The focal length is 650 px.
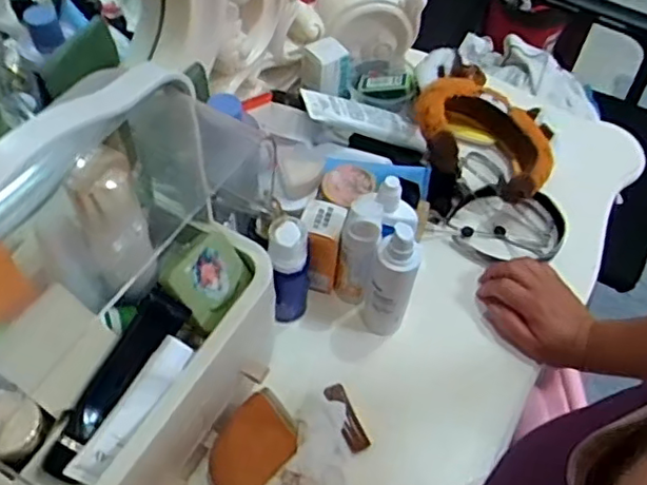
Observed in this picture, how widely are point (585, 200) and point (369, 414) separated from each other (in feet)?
1.901

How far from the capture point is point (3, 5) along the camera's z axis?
2.469ft

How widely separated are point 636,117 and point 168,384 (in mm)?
1337

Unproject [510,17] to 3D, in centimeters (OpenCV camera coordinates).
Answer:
(55.6, -66.9, 191.9)

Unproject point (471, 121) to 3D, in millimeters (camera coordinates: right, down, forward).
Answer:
(189, -154, 822)

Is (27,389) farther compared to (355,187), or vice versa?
(355,187)

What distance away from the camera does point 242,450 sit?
0.569 m

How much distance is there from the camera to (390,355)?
26.18 inches

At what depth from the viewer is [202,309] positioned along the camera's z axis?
518 millimetres

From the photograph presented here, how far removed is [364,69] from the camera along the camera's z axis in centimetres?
84.3

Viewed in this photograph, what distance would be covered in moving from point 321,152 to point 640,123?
985 mm

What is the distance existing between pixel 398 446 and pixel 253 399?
0.145m

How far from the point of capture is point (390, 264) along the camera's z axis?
1.907 feet

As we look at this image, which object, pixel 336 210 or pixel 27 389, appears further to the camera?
pixel 336 210

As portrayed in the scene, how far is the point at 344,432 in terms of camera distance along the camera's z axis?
600mm

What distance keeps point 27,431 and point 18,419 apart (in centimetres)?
1.1

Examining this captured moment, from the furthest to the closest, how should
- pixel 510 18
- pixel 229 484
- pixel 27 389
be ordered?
pixel 510 18, pixel 229 484, pixel 27 389

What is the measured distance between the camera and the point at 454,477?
1.948ft

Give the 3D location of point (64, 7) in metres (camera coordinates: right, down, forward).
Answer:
(-0.342, -0.310, 0.852)

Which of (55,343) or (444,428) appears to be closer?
(55,343)

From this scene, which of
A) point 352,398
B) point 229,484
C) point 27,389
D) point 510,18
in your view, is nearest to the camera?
point 27,389

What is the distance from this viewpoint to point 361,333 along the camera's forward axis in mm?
673

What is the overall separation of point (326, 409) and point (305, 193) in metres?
0.224
